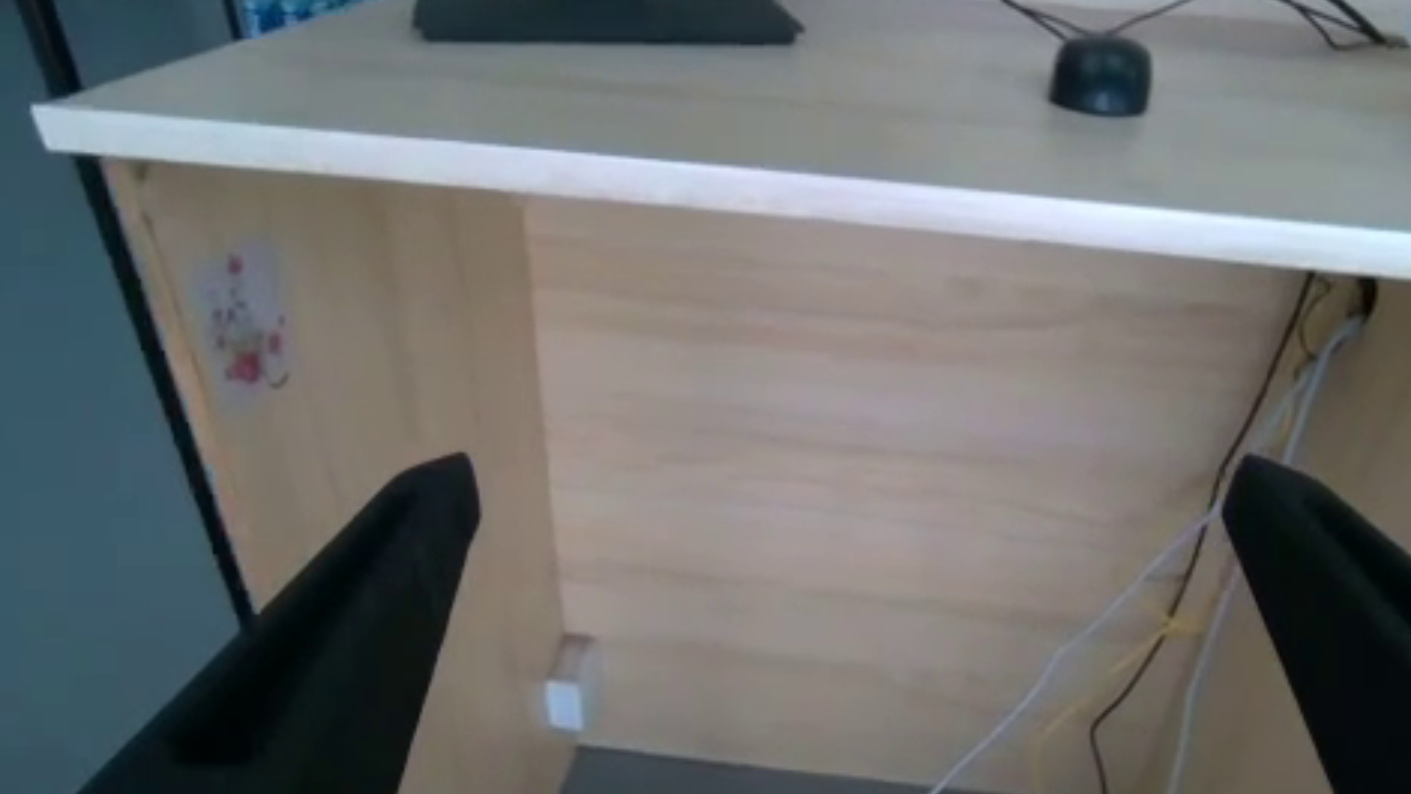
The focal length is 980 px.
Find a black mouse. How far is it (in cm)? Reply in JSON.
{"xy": [1103, 67], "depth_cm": 48.4}
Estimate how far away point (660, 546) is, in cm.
108.6
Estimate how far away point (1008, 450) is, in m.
0.95
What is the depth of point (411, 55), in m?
0.52
